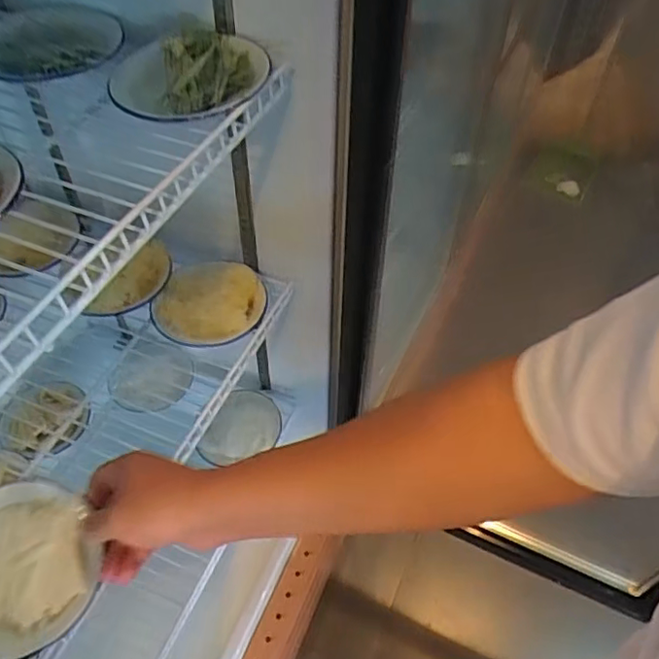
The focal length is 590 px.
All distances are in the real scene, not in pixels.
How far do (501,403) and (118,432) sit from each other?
2.286 feet

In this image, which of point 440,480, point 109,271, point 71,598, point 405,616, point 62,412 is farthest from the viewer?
point 405,616

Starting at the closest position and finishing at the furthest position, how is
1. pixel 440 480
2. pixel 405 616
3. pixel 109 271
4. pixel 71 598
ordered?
pixel 109 271 → pixel 440 480 → pixel 71 598 → pixel 405 616

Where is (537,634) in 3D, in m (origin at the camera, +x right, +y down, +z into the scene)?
(0.460, 0.676, 1.319)

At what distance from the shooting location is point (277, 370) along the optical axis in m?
0.899

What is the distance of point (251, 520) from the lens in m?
0.438

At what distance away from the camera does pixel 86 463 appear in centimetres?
90.1

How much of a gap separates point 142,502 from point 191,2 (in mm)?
415

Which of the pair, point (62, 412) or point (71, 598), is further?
point (62, 412)

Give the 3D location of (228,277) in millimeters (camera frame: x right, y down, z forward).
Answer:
(-117, -61, 692)

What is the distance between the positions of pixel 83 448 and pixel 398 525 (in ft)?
2.078

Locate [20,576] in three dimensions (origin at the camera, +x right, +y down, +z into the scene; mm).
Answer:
(-241, 193, 464)

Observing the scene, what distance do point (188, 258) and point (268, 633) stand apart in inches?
24.04

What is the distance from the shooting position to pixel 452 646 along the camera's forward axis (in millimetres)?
1295

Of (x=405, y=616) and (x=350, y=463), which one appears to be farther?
(x=405, y=616)

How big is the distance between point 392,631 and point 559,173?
175.2 centimetres

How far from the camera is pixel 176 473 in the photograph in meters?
0.466

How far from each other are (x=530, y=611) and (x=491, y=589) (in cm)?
9.8

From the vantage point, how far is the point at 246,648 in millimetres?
919

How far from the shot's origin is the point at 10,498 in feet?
1.605

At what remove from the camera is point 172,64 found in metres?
0.481

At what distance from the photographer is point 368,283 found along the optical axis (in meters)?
1.170

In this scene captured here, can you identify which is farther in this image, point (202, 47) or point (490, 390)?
point (202, 47)
